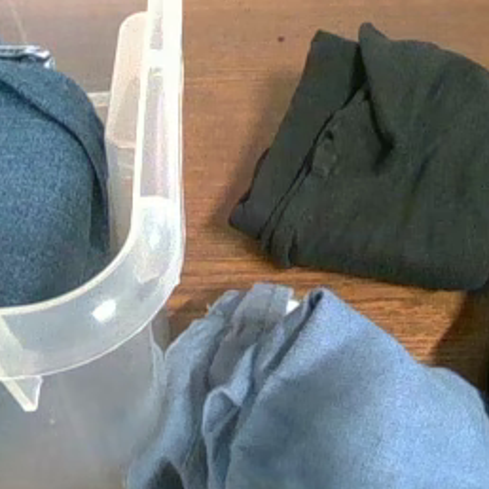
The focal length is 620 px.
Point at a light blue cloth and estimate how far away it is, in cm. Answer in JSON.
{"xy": [325, 427], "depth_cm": 17.1}
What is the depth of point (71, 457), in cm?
18.5
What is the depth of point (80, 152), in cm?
25.1
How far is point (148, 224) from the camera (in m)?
0.136
